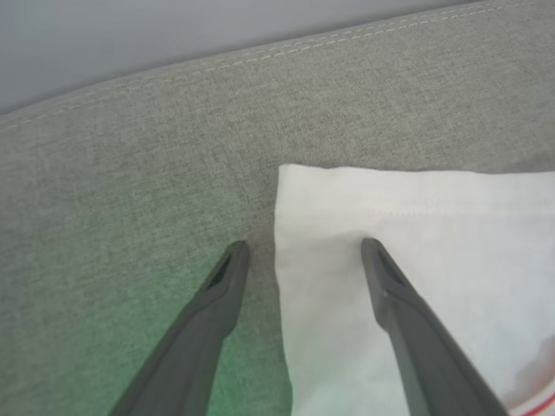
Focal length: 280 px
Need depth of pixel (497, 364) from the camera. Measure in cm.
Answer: about 10.5 cm
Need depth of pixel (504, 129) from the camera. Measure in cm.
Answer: about 13.5 cm
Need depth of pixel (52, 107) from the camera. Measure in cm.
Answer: about 13.3 cm
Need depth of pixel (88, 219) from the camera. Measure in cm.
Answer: about 12.1 cm
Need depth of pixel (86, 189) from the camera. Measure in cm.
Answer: about 12.4 cm
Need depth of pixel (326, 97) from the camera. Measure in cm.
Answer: about 13.7 cm
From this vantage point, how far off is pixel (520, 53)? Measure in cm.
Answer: about 14.3 cm
